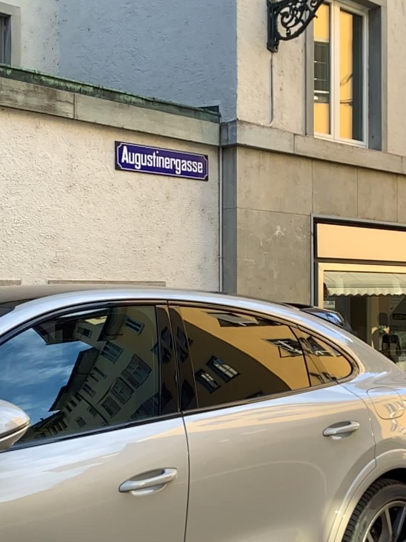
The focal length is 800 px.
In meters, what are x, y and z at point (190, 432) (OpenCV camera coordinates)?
(-0.04, 0.56, 2.81)

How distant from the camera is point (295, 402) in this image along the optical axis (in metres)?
3.26

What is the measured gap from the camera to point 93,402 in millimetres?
3092

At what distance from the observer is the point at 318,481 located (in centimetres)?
324

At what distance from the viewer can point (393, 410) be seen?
3.62 metres

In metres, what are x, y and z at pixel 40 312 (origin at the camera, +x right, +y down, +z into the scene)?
(-0.54, 0.14, 2.72)

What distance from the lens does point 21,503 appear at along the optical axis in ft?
7.60

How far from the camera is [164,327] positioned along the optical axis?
9.90 feet

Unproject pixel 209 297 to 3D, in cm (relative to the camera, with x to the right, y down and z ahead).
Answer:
(3, 11, 320)

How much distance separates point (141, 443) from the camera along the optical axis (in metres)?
2.66

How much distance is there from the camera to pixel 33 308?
2.71 meters

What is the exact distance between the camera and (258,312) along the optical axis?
3.40 meters
